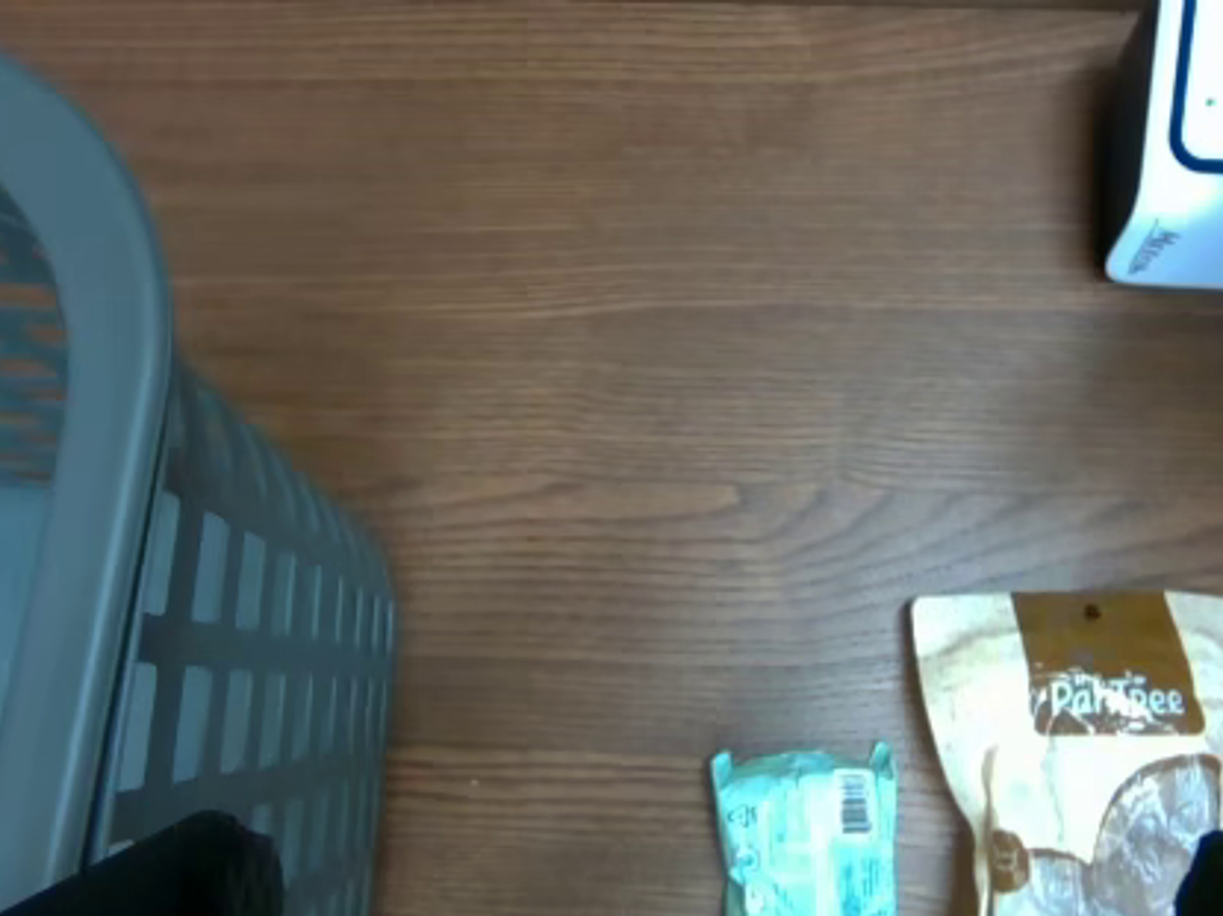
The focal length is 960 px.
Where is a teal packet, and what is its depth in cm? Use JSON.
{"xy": [806, 805], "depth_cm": 39.5}
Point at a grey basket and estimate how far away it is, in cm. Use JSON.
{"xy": [83, 602], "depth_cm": 13.1}
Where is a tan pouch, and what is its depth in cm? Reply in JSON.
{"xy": [1100, 690], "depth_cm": 39.0}
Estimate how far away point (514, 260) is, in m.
0.463
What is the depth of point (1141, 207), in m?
0.404
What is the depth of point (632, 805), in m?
0.417
